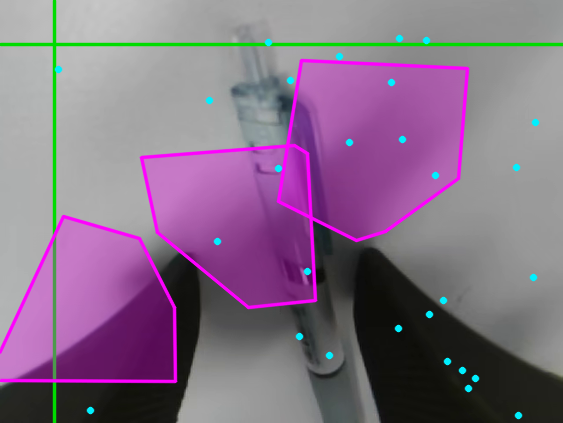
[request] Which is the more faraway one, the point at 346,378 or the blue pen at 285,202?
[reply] the point at 346,378
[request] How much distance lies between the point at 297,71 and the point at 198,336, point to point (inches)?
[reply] 2.9 inches
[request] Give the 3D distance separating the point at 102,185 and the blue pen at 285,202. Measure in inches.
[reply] 1.7 inches
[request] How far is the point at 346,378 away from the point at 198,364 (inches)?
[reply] 1.7 inches
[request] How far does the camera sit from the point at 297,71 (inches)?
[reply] 3.6 inches
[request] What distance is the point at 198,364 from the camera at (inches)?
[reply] 5.1 inches
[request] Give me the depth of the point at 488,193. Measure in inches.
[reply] 4.2 inches
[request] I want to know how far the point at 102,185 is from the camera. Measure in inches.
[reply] 4.0 inches
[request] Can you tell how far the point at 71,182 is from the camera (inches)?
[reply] 4.0 inches
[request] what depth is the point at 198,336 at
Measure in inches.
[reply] 4.6 inches
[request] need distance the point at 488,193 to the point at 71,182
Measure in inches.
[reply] 4.0 inches
